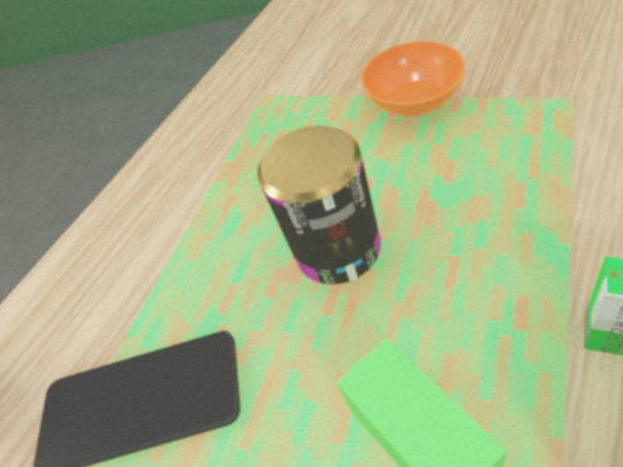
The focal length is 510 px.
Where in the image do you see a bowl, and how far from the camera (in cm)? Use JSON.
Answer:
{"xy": [413, 78], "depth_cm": 54.2}

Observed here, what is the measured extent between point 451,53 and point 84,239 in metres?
0.42

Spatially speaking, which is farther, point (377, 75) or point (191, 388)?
point (377, 75)

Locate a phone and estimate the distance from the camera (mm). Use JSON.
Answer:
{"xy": [138, 404], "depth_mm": 379}

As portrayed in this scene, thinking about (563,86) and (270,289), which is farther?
(563,86)

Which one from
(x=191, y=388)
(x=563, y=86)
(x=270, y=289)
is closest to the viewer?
(x=191, y=388)

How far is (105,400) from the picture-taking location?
38.8cm

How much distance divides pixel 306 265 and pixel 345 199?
0.08 meters

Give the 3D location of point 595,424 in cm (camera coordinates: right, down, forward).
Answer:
(17.4, 11.7, 30.4)

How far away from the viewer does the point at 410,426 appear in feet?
0.91

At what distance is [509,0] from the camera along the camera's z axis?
1.986 ft

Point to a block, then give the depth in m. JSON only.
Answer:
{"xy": [423, 429], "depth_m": 0.274}

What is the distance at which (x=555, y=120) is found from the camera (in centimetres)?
46.2

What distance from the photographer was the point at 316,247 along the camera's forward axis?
0.37 metres

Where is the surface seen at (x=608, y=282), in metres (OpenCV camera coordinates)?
(0.170, 0.028, 0.282)

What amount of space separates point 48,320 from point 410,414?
1.131 ft

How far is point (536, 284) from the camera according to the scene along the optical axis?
367mm

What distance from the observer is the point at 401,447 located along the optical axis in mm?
272

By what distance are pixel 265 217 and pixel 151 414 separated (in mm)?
193

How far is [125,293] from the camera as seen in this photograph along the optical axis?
46.4cm

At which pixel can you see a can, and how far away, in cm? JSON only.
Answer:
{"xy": [322, 202], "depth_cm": 33.0}
